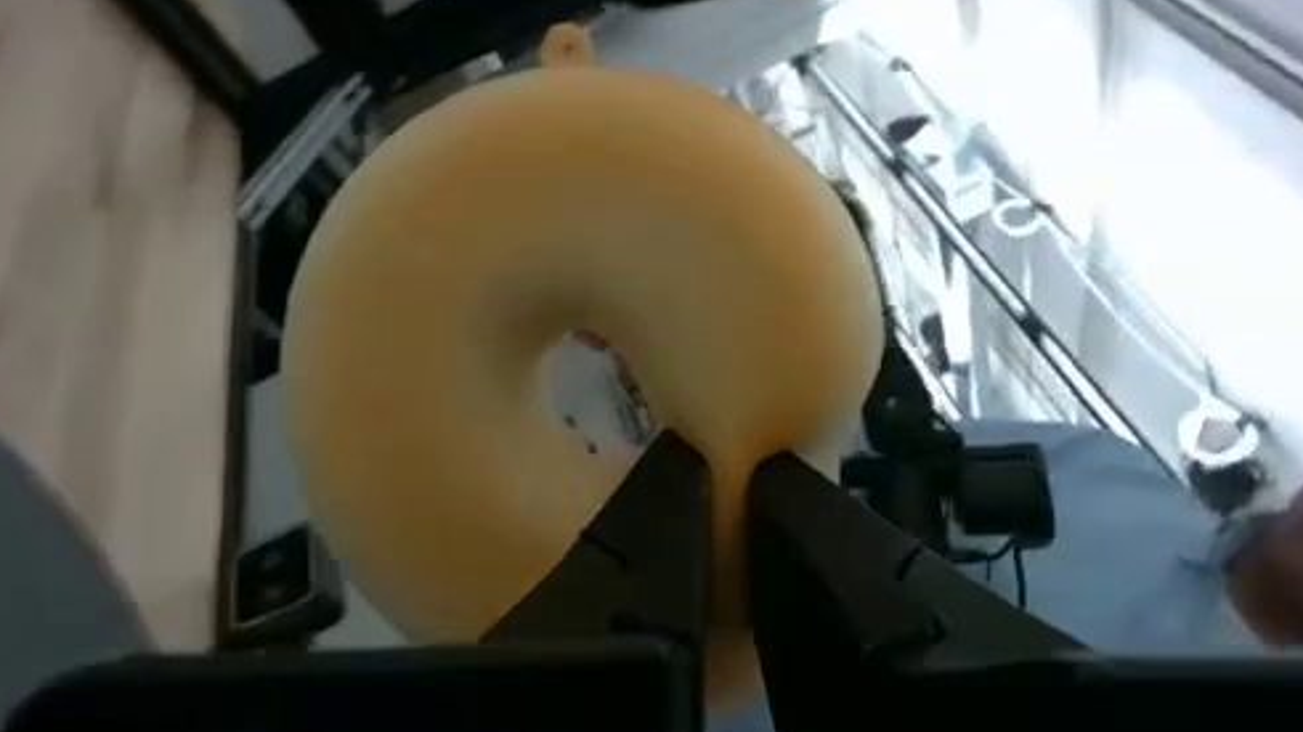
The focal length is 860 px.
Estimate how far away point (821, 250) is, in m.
0.10
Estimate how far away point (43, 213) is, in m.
0.43
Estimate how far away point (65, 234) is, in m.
0.43
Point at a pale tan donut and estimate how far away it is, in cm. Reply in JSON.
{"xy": [585, 200], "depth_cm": 10.4}
